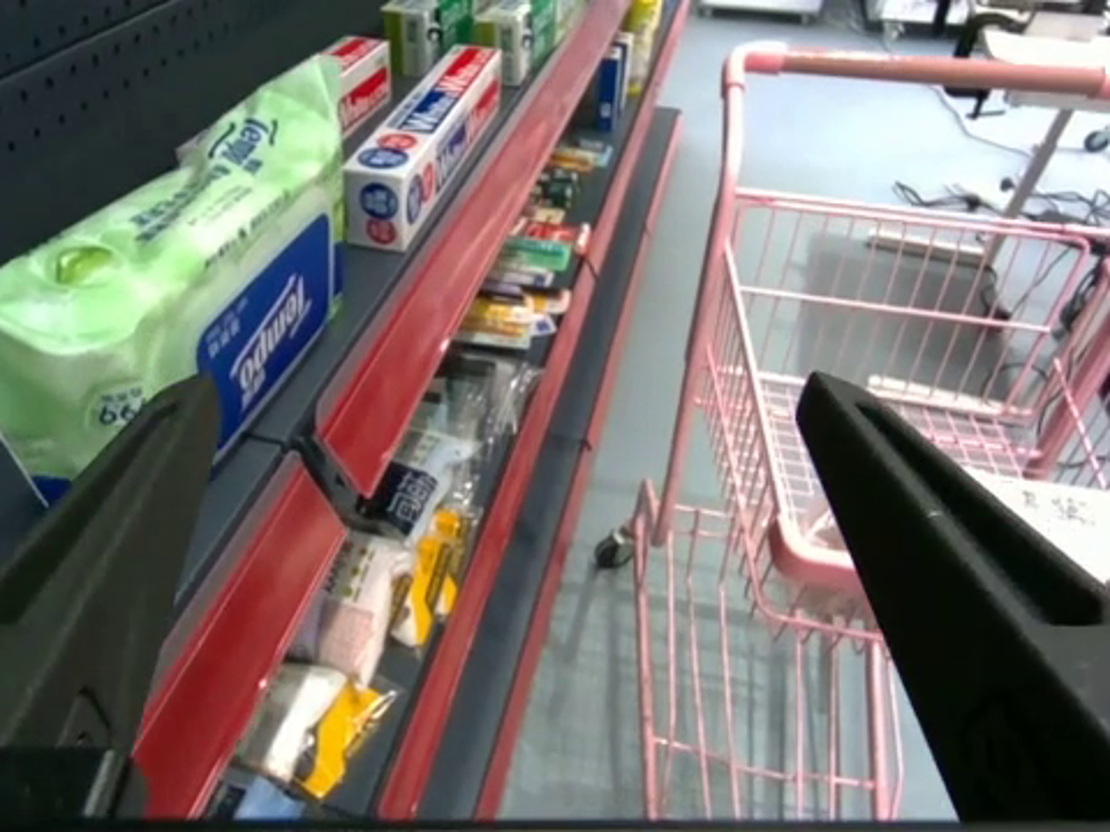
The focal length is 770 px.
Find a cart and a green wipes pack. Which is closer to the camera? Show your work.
Cart: pixel (794, 715), depth ≈ 117.6 cm
Green wipes pack: pixel (176, 290), depth ≈ 23.5 cm
Compare the depths: 23.5 < 117.6
Answer: green wipes pack
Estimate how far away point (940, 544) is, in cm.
9.2
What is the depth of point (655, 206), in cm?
198.4
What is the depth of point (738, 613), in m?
1.290
